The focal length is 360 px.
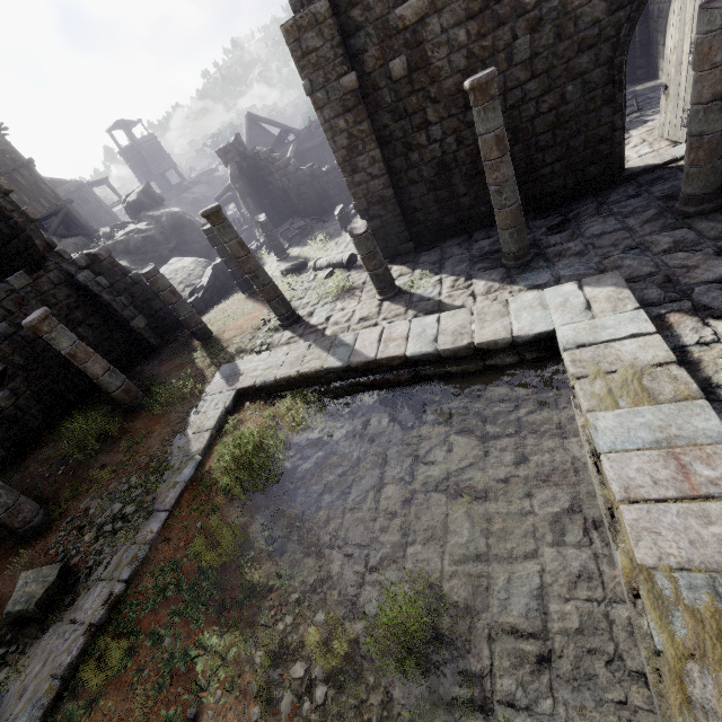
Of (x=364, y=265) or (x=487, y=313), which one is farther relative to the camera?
(x=364, y=265)

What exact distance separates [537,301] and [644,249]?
99.0 inches

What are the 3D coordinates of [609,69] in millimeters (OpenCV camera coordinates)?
(5739, -6728, 8328)

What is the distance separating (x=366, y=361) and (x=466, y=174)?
6574 millimetres

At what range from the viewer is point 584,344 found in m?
5.64

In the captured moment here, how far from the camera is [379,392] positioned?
25.5ft

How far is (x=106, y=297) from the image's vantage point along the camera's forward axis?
39.6 feet

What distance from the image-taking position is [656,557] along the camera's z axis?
3371 mm

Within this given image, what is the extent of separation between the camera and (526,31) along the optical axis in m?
8.20

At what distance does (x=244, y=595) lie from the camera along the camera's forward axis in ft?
18.0

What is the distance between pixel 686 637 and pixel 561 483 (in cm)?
199

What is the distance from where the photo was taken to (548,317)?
6426 millimetres

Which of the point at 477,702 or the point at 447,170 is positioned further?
the point at 447,170

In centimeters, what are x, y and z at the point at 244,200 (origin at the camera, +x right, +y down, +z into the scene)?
(-677, -932, 2092)

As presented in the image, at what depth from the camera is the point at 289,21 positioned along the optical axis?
28.0ft

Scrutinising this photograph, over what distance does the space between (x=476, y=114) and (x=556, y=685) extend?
340 inches

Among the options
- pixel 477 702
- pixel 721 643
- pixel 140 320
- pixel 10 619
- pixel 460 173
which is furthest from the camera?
pixel 140 320

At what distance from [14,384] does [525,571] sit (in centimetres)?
1293

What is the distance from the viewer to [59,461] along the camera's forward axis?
30.2 feet

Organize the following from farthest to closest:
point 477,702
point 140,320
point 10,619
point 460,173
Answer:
point 140,320 → point 460,173 → point 10,619 → point 477,702

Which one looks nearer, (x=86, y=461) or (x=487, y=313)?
(x=487, y=313)

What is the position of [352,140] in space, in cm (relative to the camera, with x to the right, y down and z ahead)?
(-23, -611, 1001)

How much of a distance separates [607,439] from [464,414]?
233cm
